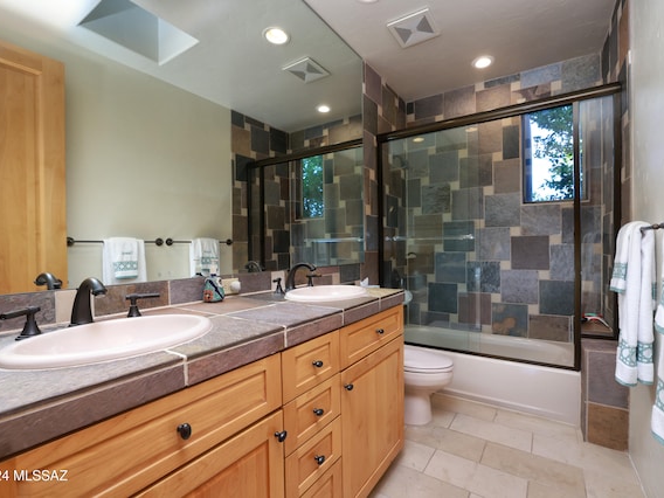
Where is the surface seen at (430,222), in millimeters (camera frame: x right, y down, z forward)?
(887, -235, 2835)

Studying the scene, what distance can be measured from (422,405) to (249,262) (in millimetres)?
1432

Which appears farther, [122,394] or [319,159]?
[319,159]

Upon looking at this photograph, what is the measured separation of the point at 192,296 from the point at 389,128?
2.21m

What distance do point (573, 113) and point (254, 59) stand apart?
2047 mm

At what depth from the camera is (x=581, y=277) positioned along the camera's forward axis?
2.18 m

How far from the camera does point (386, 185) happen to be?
2707 millimetres

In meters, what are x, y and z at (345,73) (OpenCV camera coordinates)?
(0.10, -1.23, 2.25)

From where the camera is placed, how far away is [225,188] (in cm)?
155

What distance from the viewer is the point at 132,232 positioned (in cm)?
122

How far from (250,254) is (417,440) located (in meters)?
1.46

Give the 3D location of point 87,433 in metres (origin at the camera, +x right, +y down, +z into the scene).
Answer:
(-0.41, 0.31, 0.55)

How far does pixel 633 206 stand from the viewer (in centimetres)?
165

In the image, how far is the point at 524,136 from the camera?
2.63m

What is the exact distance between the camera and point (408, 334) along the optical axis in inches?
108

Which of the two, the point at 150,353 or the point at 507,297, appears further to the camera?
the point at 507,297

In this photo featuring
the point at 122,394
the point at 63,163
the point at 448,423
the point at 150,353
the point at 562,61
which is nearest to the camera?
the point at 122,394

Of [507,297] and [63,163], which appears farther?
[507,297]

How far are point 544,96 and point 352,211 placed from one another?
6.04 ft

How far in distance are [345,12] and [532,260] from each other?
232 cm

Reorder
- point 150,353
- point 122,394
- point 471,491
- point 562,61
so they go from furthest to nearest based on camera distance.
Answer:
point 562,61
point 471,491
point 150,353
point 122,394

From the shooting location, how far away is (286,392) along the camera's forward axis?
3.11 feet

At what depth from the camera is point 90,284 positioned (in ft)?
3.13
